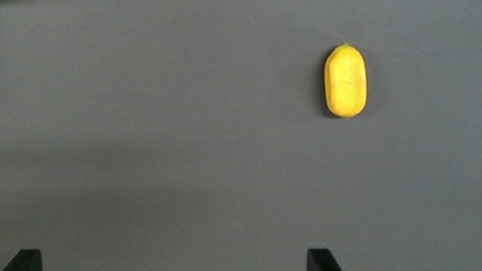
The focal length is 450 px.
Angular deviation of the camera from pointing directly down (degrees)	15
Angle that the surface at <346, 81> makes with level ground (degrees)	10
